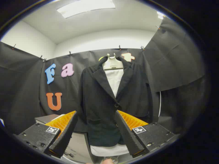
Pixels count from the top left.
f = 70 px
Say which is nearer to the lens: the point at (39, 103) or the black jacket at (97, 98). the black jacket at (97, 98)
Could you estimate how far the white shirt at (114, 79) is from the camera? 413 mm
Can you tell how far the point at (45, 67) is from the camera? 882 mm
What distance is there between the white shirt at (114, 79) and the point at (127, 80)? 74 mm
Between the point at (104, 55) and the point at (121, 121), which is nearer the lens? the point at (121, 121)
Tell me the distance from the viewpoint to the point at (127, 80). 388 mm
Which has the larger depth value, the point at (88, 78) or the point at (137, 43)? the point at (137, 43)
